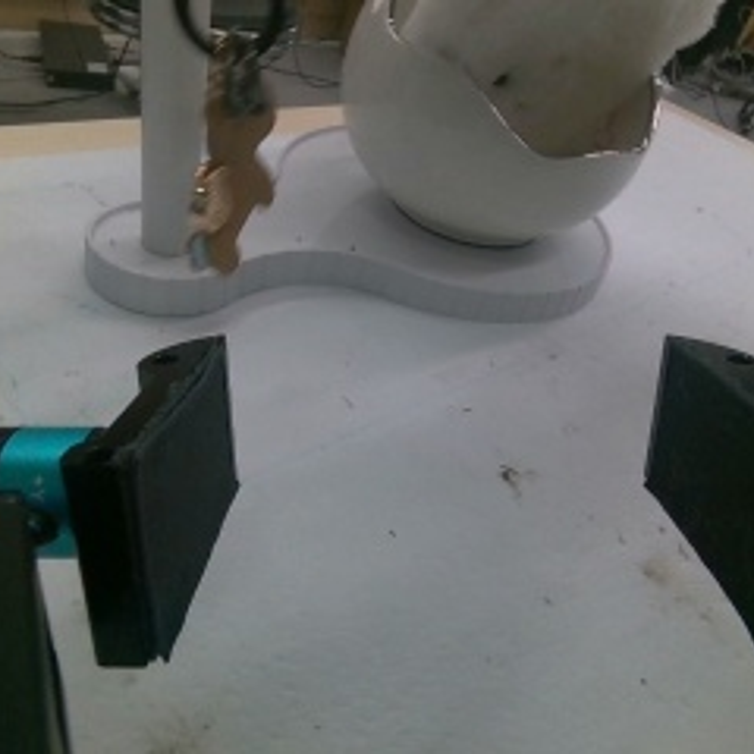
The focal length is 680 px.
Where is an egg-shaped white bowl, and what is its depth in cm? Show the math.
Position in the image: (472, 183)
Edge pixels: (343, 95), (625, 182)
Span in pixels = √((625 − 343)² + (182 − 95)²) = 295 px
Actual span ≈ 12.0 cm
Distance = focal length × actual span / span in pixels = 680 × 12.0 / 295 = 27.7 cm
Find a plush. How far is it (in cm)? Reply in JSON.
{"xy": [557, 54], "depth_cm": 27.0}
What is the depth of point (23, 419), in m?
0.194
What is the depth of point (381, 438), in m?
0.221
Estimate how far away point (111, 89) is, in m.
1.909
